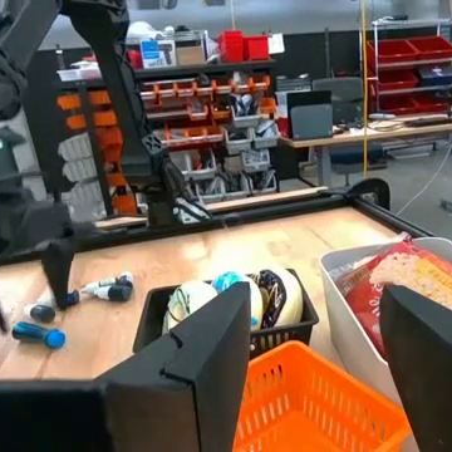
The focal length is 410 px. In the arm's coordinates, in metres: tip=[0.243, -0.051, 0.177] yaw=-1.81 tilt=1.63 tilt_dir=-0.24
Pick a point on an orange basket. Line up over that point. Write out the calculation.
Orange basket: pixel (310, 409)
Going straight down, the gripper lands: below the image
Error right in the image ≈ -0.002 m
Error up in the image ≈ 0.142 m
Image right, in the arm's axes = (cos(yaw), sin(yaw)) = (cos(-1.81), sin(-1.81)) = (-0.237, -0.972)
Image up, in the arm's axes = (-sin(yaw), cos(yaw)) = (0.972, -0.237)
Move = error right × image right + error up × image up = -0.002 × (-0.237, -0.972) + 0.142 × (0.972, -0.237) = (0.138, -0.032) m
New position = tip + move = (0.243, -0.051) + (0.138, -0.032) = (0.381, -0.083) m
Distance to move = √(0.138² + (-0.032)²) = 0.142 m
Lined up before the move (within 0.02 m)? 0.142 ≥ 0.02, so no
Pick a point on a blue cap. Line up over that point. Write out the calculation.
Blue cap: pixel (55, 338)
Going straight down, the gripper lands: below the image
Error right in the image ≈ -0.256 m
Error up in the image ≈ 0.267 m
Image right, in the arm's axes = (cos(yaw), sin(yaw)) = (cos(-1.81), sin(-1.81)) = (-0.237, -0.972)
Image up, in the arm's axes = (-sin(yaw), cos(yaw)) = (0.972, -0.237)
Move = error right × image right + error up × image up = -0.256 × (-0.237, -0.972) + 0.267 × (0.972, -0.237) = (0.320, 0.186) m
New position = tip + move = (0.243, -0.051) + (0.320, 0.186) = (0.563, 0.135) m
Distance to move = √(0.320² + 0.186²) = 0.370 m
Lined up before the move (within 0.02 m)? 0.370 ≥ 0.02, so no
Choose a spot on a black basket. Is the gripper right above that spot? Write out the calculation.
Black basket: pixel (153, 309)
Going straight down, the gripper lands: below the image
Error right in the image ≈ -0.141 m
Error up in the image ≈ 0.251 m
Image right, in the arm's axes = (cos(yaw), sin(yaw)) = (cos(-1.81), sin(-1.81)) = (-0.237, -0.972)
Image up, in the arm's axes = (-sin(yaw), cos(yaw)) = (0.972, -0.237)
Move = error right × image right + error up × image up = -0.141 × (-0.237, -0.972) + 0.251 × (0.972, -0.237) = (0.277, 0.078) m
New position = tip + move = (0.243, -0.051) + (0.277, 0.078) = (0.520, 0.027) m
Distance to move = √(0.277² + 0.078²) = 0.288 m
Lined up (within 0.02 m)? 0.288 ≥ 0.02, so no
